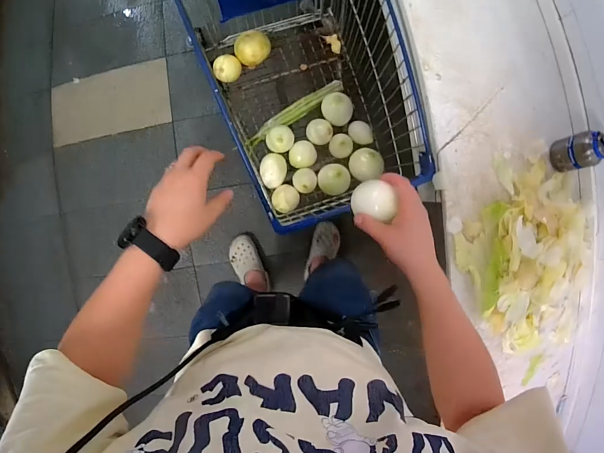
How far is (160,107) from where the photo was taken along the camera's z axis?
4.298ft

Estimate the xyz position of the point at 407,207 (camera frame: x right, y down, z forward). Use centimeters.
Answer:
(14.4, -2.4, 47.0)

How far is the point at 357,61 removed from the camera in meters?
0.89

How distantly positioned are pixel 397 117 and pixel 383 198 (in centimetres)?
39.2

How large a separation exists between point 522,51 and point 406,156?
0.41 m

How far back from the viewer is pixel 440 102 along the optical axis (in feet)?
2.14

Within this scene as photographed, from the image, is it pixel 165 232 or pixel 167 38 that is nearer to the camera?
pixel 165 232

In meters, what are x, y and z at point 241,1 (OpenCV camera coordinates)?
(-0.146, -0.581, 0.782)

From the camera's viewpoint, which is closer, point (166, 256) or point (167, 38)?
point (166, 256)

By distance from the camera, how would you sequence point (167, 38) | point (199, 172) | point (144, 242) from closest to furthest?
point (144, 242), point (199, 172), point (167, 38)

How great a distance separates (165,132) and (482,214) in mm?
1196

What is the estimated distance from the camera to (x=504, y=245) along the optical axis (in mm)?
649

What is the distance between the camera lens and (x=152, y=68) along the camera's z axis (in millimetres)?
1309

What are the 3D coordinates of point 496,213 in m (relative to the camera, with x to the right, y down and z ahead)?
(0.410, -0.016, 0.673)

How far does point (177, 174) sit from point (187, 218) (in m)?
0.06

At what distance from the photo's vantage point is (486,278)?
675mm

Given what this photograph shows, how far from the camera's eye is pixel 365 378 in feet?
1.10

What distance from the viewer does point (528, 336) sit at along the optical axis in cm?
69.2

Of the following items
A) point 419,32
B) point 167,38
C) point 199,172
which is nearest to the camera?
point 199,172

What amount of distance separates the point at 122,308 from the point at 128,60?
1.39 m

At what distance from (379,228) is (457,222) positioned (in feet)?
0.93

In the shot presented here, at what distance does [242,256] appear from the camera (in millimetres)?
1346

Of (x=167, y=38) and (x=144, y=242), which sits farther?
(x=167, y=38)
